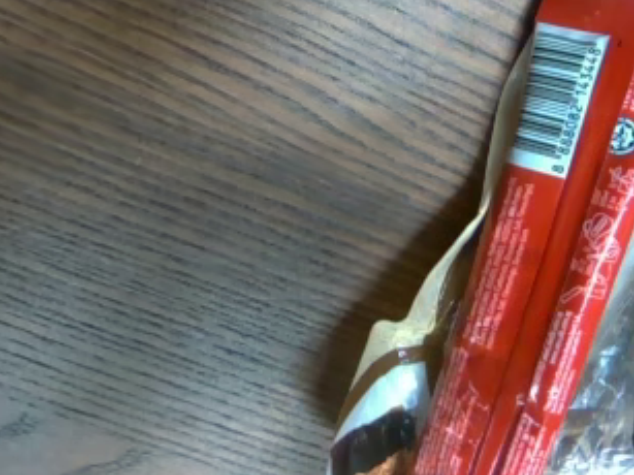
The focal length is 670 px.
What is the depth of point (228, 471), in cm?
18.6
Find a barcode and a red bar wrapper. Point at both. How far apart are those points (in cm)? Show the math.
Barcode: pixel (566, 50), depth ≈ 14.8 cm
Red bar wrapper: pixel (616, 42), depth ≈ 14.4 cm
Difference in the image plane ≈ 0.9 cm
Depth difference = 14.8 - 14.4 = 0.4 cm
Distance = √(difference in the image plane² + depth difference²) = √(0.9² + 0.4²) = 1.0 cm
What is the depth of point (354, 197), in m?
0.17
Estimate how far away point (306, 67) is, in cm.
15.9
